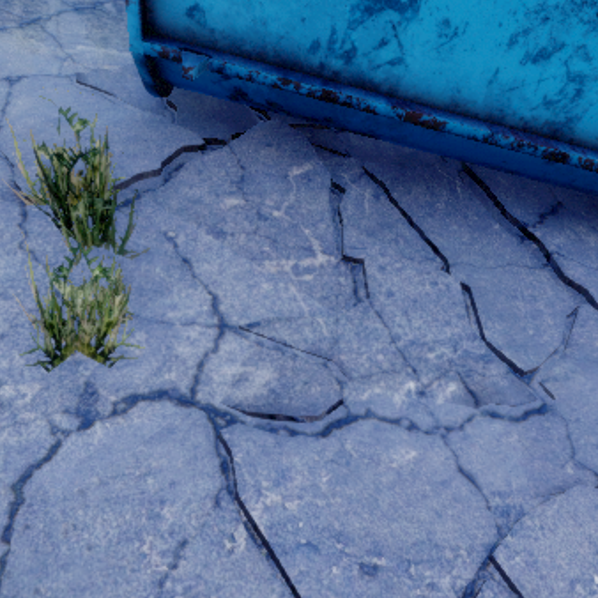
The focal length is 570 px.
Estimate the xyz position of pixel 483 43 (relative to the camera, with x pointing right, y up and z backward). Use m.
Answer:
(0.81, 1.10, -2.58)

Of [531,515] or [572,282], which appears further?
[572,282]

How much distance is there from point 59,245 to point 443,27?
1.95 metres

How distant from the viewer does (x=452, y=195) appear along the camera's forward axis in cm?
356

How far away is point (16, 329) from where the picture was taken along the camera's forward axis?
7.52 feet

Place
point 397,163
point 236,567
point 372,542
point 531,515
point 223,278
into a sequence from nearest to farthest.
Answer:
point 236,567
point 372,542
point 531,515
point 223,278
point 397,163

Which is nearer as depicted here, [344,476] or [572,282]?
[344,476]

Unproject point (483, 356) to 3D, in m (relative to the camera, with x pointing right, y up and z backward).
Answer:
(0.87, -0.28, -2.60)

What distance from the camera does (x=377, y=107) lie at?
2800 millimetres

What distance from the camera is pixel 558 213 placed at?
3598 mm

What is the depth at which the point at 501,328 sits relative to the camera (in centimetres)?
275

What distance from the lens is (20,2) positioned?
4489 millimetres

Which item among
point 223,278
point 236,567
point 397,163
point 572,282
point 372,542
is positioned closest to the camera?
point 236,567

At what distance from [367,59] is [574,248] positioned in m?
1.64

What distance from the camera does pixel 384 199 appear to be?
3398 mm

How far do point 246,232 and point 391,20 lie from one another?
1.16 meters

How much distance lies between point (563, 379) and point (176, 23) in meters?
2.44

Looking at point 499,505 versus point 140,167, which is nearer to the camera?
point 499,505

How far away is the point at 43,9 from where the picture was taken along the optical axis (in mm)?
4476

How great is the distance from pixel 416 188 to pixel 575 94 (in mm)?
1073

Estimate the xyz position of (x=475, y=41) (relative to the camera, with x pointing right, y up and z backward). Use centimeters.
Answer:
(78, 111, -258)

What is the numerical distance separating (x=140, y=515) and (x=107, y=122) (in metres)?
2.46

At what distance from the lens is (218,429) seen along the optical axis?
2129 millimetres
